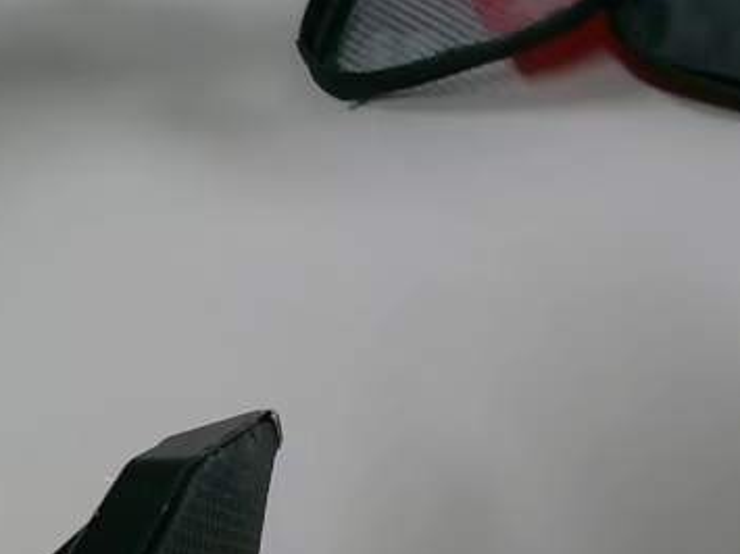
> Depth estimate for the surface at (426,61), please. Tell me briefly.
I'd estimate 10.9 inches.
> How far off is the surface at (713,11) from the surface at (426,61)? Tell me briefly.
3.7 inches or so.
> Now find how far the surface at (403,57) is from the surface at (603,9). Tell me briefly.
It comes to 2.8 inches.
